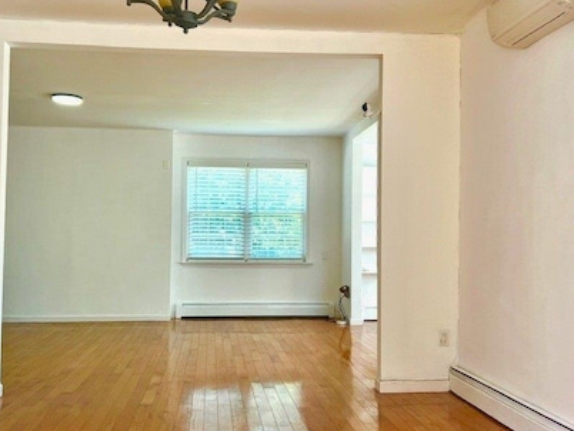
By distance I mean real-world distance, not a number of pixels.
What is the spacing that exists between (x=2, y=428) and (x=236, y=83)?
324cm

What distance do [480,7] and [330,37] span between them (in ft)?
3.23

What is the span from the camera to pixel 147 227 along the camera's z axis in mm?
7021

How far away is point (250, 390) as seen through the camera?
3.79 meters

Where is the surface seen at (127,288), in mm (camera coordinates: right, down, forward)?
(-2066, 954, 6975)

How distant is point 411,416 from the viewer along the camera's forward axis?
10.7ft

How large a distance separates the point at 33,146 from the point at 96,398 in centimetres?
443

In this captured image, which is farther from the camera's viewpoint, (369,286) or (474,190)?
(369,286)

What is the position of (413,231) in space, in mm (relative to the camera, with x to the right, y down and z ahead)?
(880, 115, 3798)

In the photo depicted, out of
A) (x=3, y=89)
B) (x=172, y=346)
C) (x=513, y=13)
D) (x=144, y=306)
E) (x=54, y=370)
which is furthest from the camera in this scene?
(x=144, y=306)

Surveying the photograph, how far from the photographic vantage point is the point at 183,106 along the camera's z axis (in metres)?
5.77

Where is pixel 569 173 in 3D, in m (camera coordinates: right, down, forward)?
(1.34, -0.20, 2.61)

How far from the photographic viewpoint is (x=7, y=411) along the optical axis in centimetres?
324

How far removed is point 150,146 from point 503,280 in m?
5.10

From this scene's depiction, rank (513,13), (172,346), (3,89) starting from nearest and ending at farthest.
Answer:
(513,13) < (3,89) < (172,346)

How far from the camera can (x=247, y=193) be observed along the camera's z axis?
7480 mm

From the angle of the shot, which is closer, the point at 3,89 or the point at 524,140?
the point at 524,140

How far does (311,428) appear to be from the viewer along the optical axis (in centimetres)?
300

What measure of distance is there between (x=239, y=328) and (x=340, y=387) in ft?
9.18

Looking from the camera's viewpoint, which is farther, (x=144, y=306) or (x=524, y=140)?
(x=144, y=306)

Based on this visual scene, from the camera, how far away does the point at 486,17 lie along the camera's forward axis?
11.1 feet

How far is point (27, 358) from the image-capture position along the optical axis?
4.73 meters

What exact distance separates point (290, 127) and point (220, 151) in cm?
113
